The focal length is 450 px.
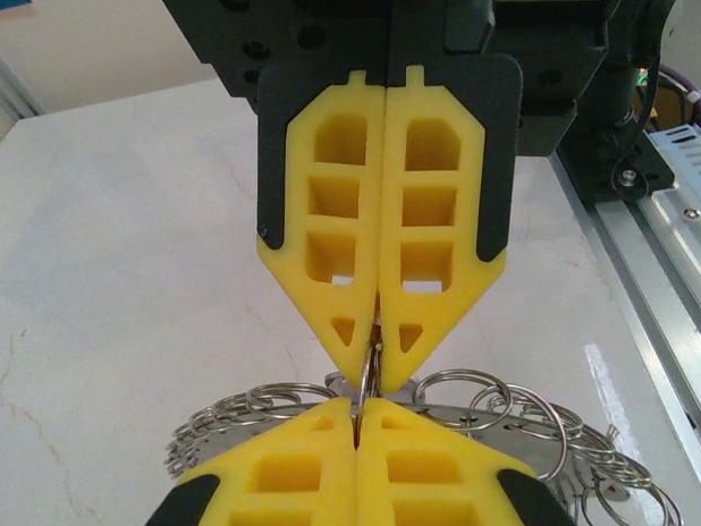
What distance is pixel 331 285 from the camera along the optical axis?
9.5 centimetres

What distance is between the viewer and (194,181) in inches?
19.07

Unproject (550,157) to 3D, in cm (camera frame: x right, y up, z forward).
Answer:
(18.2, 9.6, 40.1)

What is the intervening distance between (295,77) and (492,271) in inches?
2.24

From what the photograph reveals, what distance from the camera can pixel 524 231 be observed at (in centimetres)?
35.2

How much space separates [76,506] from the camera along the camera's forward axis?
28.4 centimetres

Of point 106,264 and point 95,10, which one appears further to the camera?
point 95,10

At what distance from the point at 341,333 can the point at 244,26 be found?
74 mm

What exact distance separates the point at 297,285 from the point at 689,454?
0.846 ft

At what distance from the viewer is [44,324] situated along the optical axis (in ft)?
1.29

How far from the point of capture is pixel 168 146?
0.54 metres

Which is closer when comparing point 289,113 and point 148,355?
point 289,113

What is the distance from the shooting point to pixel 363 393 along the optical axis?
91 millimetres

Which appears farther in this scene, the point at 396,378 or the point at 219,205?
the point at 219,205

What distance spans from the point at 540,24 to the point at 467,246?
64 mm

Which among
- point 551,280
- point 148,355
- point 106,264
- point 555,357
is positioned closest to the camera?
point 555,357

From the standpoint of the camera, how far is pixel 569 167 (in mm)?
374

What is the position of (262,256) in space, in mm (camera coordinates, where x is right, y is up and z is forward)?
(-19, 1, 96)

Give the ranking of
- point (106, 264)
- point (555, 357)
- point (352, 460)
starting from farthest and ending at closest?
1. point (106, 264)
2. point (555, 357)
3. point (352, 460)

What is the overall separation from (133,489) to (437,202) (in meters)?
0.29

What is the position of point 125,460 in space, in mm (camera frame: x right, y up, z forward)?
(-151, -133, 297)

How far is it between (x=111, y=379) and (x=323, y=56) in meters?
0.33

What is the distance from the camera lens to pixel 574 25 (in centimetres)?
10.9
